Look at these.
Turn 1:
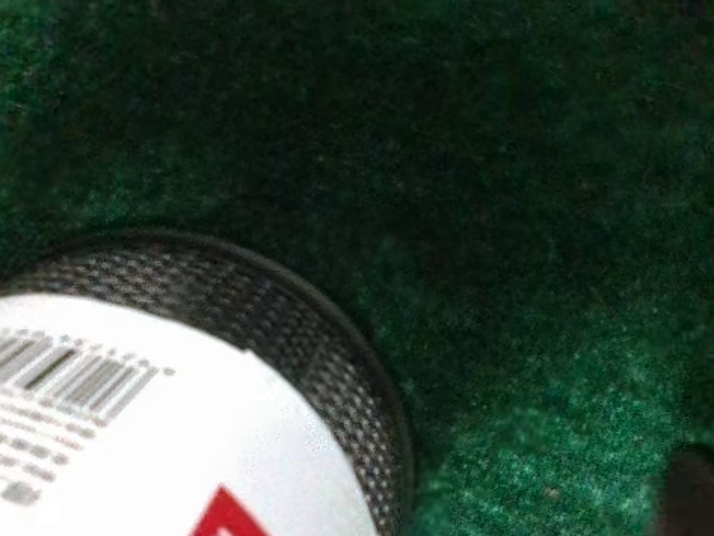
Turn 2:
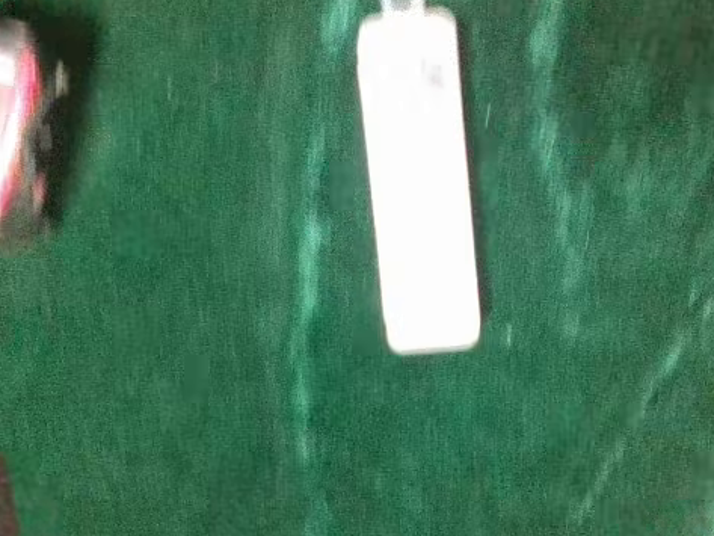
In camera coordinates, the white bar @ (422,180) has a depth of 35.2cm.
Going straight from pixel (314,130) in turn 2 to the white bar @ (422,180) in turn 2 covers 4.6cm.
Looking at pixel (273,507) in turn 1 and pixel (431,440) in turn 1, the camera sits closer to pixel (273,507) in turn 1.
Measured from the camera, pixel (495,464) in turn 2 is 37.4cm away.
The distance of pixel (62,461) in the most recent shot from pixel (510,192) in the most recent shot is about 21.3cm.
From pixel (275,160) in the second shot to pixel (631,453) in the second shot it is 18.4cm.
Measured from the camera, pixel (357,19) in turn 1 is 13.4cm away.
